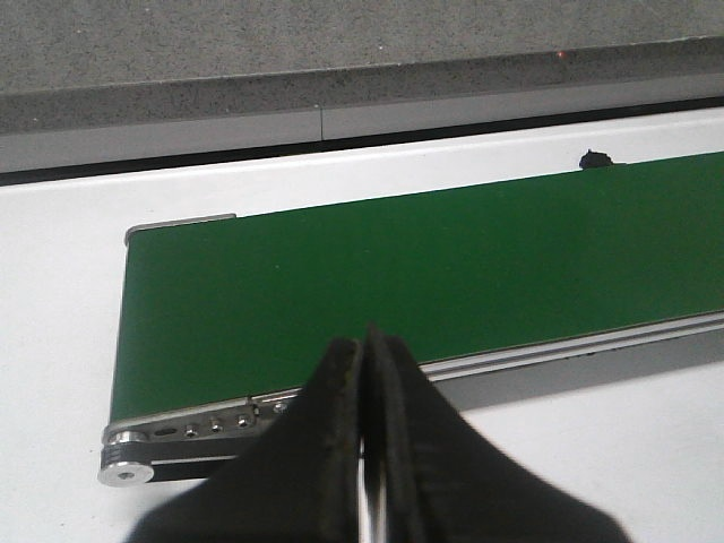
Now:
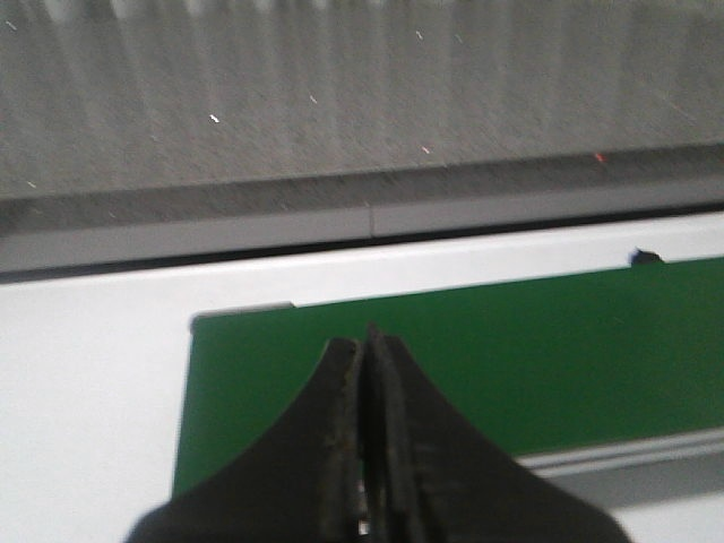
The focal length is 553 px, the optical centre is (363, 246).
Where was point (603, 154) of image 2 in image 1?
[565, 52]
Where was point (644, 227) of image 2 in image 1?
[599, 129]
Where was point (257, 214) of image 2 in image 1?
[197, 117]
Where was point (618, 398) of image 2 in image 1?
[558, 305]
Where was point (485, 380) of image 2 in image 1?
[432, 290]
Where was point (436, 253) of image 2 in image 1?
[389, 158]
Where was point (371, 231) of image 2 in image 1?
[320, 134]
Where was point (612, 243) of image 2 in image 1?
[566, 144]
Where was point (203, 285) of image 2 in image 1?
[143, 194]
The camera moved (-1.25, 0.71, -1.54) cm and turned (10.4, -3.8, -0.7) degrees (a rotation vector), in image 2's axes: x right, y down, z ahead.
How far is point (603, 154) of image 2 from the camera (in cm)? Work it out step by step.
In image 1: (565, 52)
Lens distortion: small
With the camera's turn undone = (565, 52) rotated by (-10.4, 3.8, 0.7) degrees = (599, 158)
Parallax in x = 599 − 603 = -4 px, too small to triangulate
Estimated depth ≈ 57.4 cm
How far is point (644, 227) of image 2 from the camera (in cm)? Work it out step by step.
In image 1: (599, 129)
Lens distortion: small
With the camera's turn undone = (599, 129) rotated by (-10.4, 3.8, 0.7) degrees = (639, 232)
Parallax in x = 639 − 644 = -5 px, too small to triangulate
Estimated depth ≈ 61.8 cm
